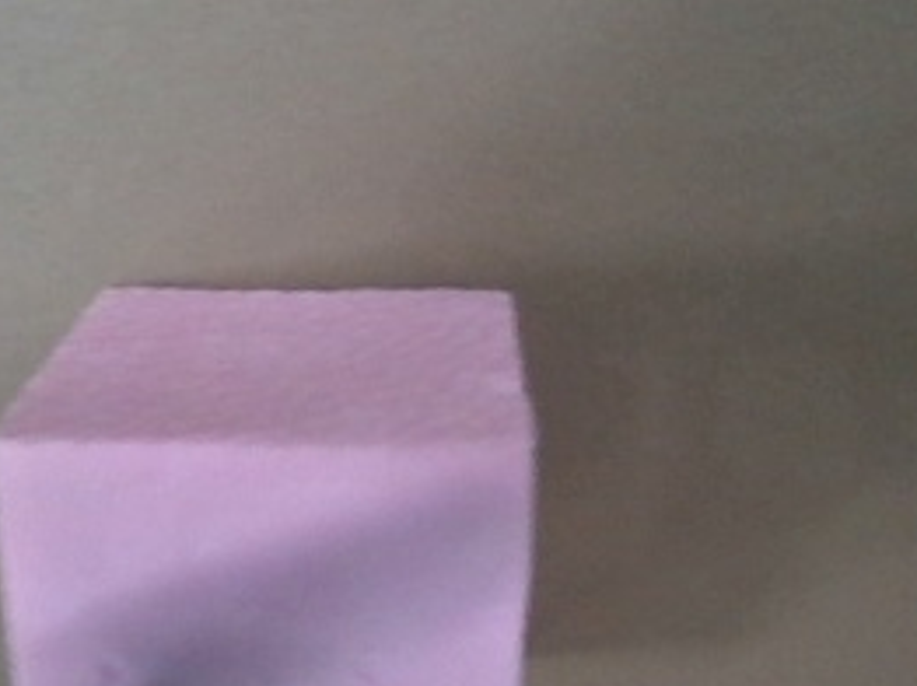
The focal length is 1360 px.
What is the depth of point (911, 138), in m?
0.189
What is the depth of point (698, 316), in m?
0.198
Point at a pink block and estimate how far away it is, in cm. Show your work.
Pixel: (274, 600)
Opposite edges: (1, 602), (530, 602)
Size in pixels = 530 − 1 = 529 px
Physical size ≈ 5.8 cm
Depth = focal length × physical size ÷ size in pixels = 1360 × 5.8 ÷ 529 = 14.9 cm
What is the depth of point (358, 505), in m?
0.144
